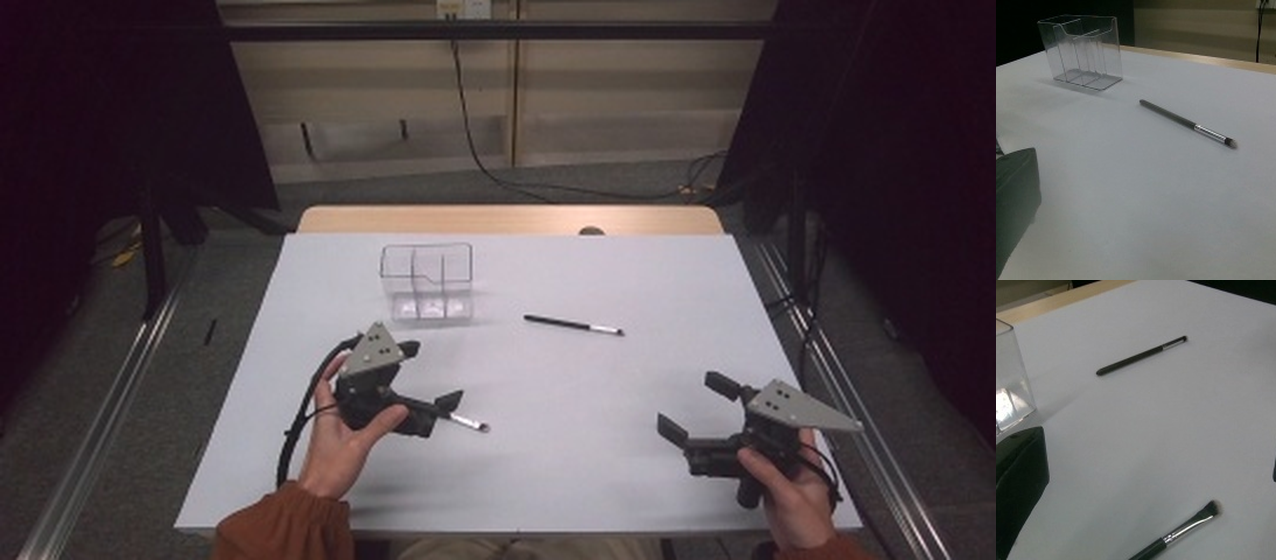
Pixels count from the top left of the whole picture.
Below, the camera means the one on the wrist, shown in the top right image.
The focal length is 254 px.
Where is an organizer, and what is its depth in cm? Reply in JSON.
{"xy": [1081, 52], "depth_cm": 38.6}
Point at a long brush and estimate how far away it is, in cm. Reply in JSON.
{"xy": [1186, 123], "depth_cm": 30.1}
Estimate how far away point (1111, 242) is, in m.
0.185
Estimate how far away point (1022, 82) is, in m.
0.473
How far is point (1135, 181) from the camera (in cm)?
23.5
